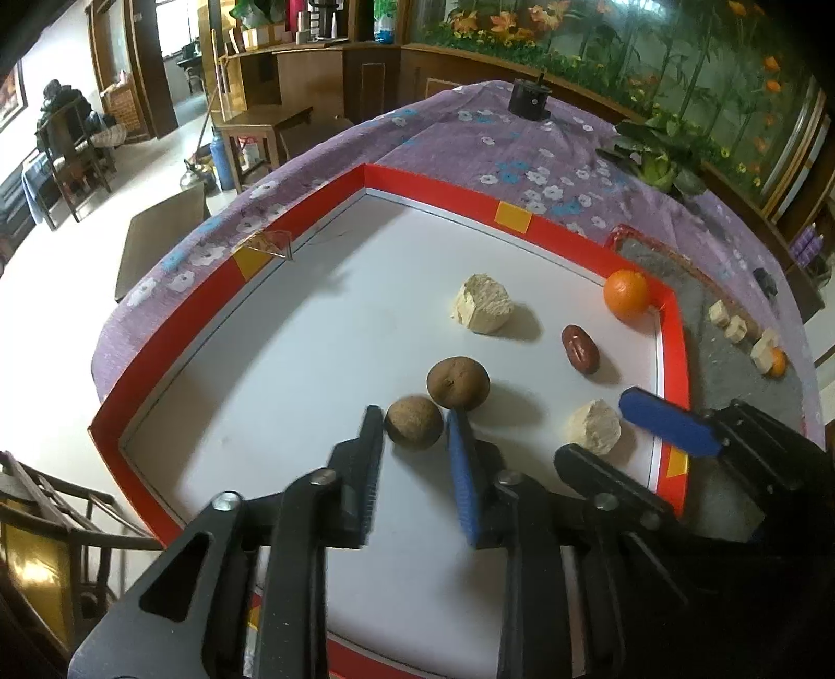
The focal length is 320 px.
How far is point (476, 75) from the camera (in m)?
0.961
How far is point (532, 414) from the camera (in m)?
0.144
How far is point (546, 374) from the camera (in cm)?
15.7
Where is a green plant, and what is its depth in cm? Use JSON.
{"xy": [647, 140], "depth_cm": 29.3}
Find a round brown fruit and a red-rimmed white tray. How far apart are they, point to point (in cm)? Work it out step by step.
Round brown fruit: at (459, 380), depth: about 12.9 cm
Red-rimmed white tray: at (265, 369), depth: about 14.7 cm
Gap across the image: about 9.2 cm
Depth gap = 14.7 - 12.9 = 1.8 cm
Distance = sqrt(gap across the image^2 + depth gap^2) = sqrt(9.2^2 + 1.8^2) = 9.4 cm
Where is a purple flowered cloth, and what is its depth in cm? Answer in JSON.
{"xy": [462, 138], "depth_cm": 32.7}
